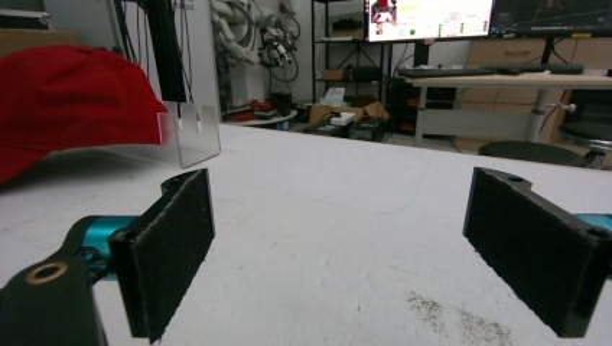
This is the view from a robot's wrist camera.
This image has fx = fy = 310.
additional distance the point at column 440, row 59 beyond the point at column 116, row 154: 239 centimetres
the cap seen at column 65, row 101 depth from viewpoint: 32 centimetres
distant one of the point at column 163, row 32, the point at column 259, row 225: the point at column 163, row 32
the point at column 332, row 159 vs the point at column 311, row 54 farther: the point at column 311, row 54
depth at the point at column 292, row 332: 16 centimetres
